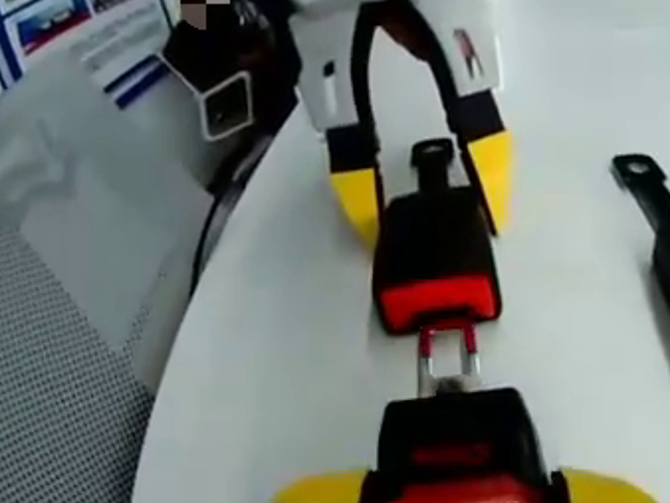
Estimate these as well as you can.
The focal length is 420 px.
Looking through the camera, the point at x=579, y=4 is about 53.4 cm away.
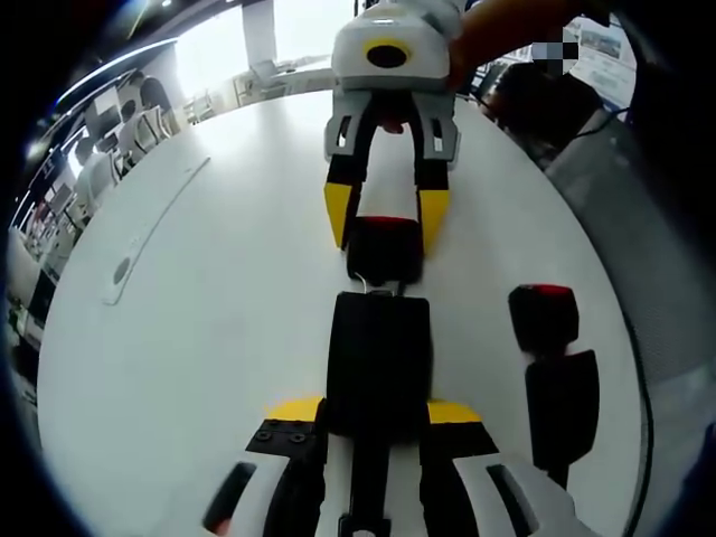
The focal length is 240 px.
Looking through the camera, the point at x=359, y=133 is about 14.9 cm away.
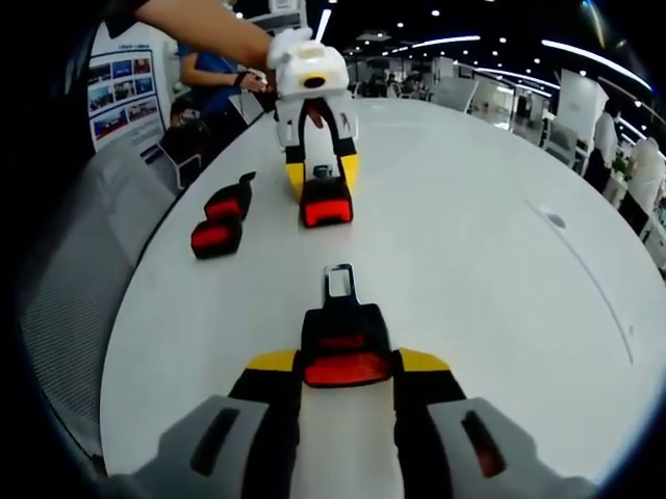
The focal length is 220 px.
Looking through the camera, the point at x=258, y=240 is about 21.6 cm away.
